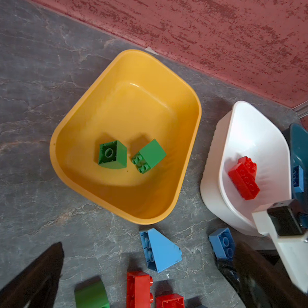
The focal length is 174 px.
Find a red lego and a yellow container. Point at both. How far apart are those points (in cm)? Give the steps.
Red lego: pixel (244, 177), depth ≈ 35.7 cm
Yellow container: pixel (130, 106), depth ≈ 32.1 cm
Gap in the image plane ≈ 26.3 cm
Depth gap = 35.7 − 32.1 = 3.6 cm
Total distance = √(gap in the image plane² + depth gap²) = √(26.3² + 3.6²) = 26.5 cm
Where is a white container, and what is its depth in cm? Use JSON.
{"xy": [250, 127], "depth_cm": 41.0}
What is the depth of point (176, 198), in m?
0.22
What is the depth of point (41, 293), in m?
0.08
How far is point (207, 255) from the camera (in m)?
0.28
